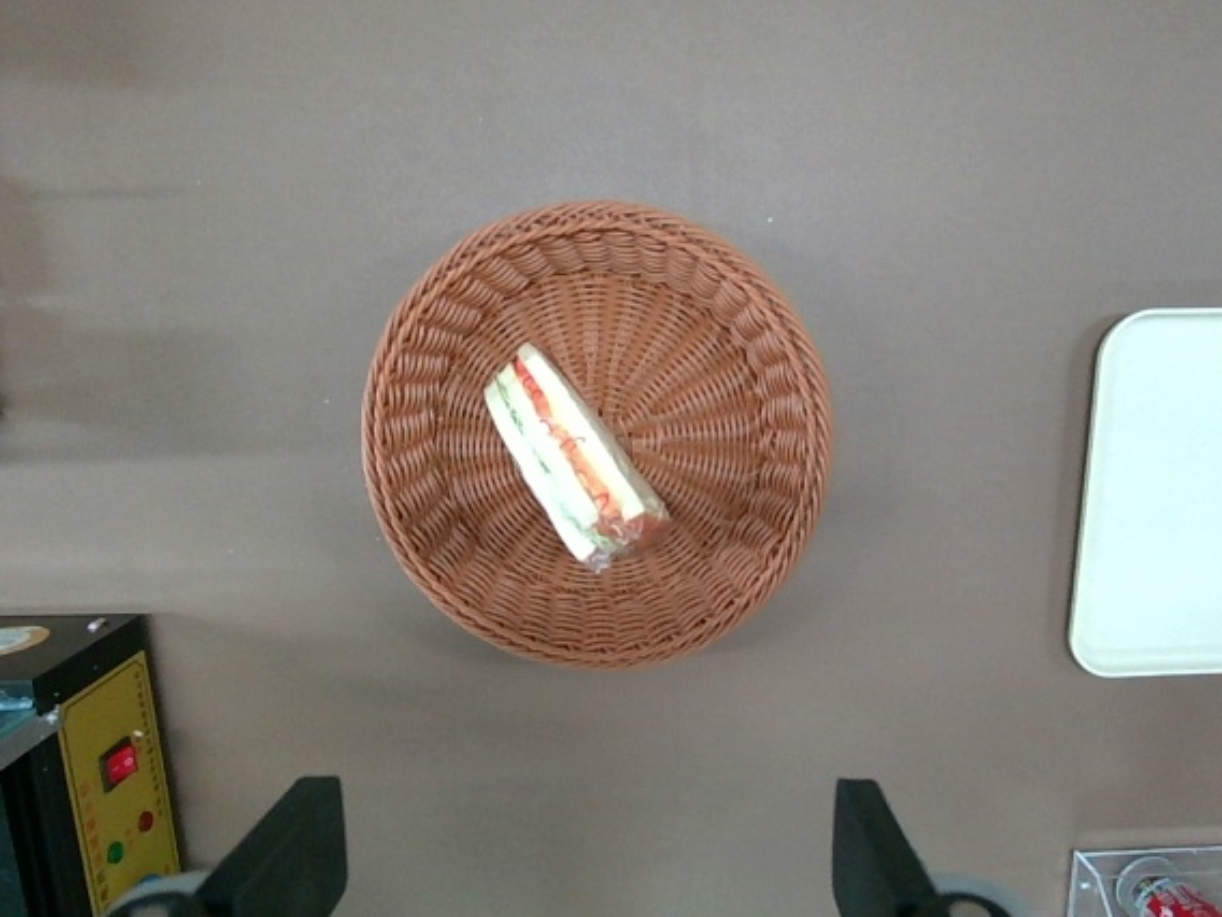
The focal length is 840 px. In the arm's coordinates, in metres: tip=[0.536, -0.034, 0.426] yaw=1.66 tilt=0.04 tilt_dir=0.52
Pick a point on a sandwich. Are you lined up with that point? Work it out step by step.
Sandwich: at (573, 453)
Where the gripper would land: (622, 506)
Offset right in the picture ≈ -0.028 m
Offset up in the picture ≈ 0.026 m
Picture right, in the arm's axes = (cos(yaw), sin(yaw)) = (cos(1.66), sin(1.66)) = (-0.089, 0.996)
Picture up, in the arm's axes = (-sin(yaw), cos(yaw)) = (-0.996, -0.089)
Move = offset right × picture right + offset up × picture up = -0.028 × (-0.089, 0.996) + 0.026 × (-0.996, -0.089) = (-0.023, -0.030) m
Target = tip + move = (0.536, -0.034) + (-0.023, -0.030) = (0.513, -0.064) m
Length of the move = √((-0.023)² + (-0.030)²) = 0.038 m
Lined up (within 0.02 m)? 0.038 ≥ 0.02, so no
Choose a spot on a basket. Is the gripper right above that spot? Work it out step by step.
Basket: at (437, 567)
Where the gripper would land: (622, 506)
Offset right in the picture ≈ -0.123 m
Offset up in the picture ≈ -0.053 m
Picture right, in the arm's axes = (cos(yaw), sin(yaw)) = (cos(1.66), sin(1.66)) = (-0.089, 0.996)
Picture up, in the arm's axes = (-sin(yaw), cos(yaw)) = (-0.996, -0.089)
Move = offset right × picture right + offset up × picture up = -0.123 × (-0.089, 0.996) + (-0.053) × (-0.996, -0.089) = (0.064, -0.118) m
Target = tip + move = (0.536, -0.034) + (0.064, -0.118) = (0.600, -0.152) m
Length of the move = √(0.064² + (-0.118)²) = 0.134 m
Lined up (within 0.02 m)? 0.134 ≥ 0.02, so no
